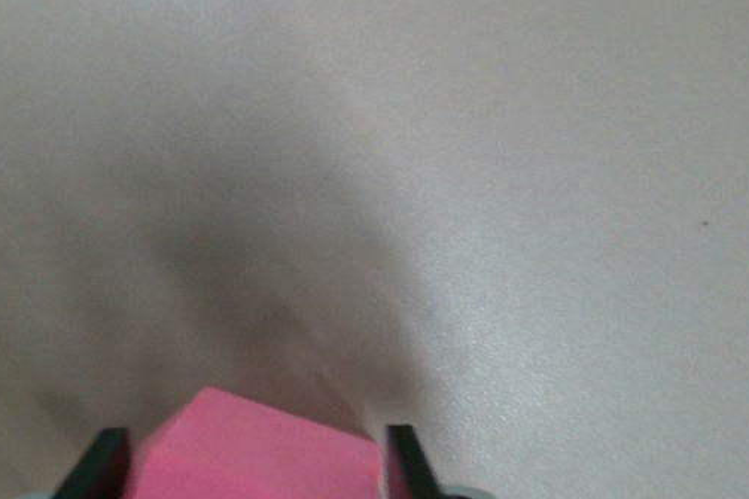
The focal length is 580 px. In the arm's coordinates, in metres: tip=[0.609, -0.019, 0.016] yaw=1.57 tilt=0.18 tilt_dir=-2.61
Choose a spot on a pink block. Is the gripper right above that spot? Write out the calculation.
Pink block: pixel (255, 498)
Where the gripper would land: (258, 449)
Error right in the picture ≈ 0.006 m
Error up in the picture ≈ 0.004 m
Picture right, in the arm's axes = (cos(yaw), sin(yaw)) = (cos(1.57), sin(1.57)) = (0.001, 1.000)
Picture up, in the arm's axes = (-sin(yaw), cos(yaw)) = (-1.000, 0.001)
Move = error right · picture right + error up · picture up = 0.006 · (0.001, 1.000) + 0.004 · (-1.000, 0.001) = (-0.004, 0.006) m
New position = tip + move = (0.609, -0.019) + (-0.004, 0.006) = (0.605, -0.013) m
Distance to move = √((-0.004)² + 0.006²) = 0.007 m
Lined up (within 0.02 m)? 0.007 < 0.02, so yes
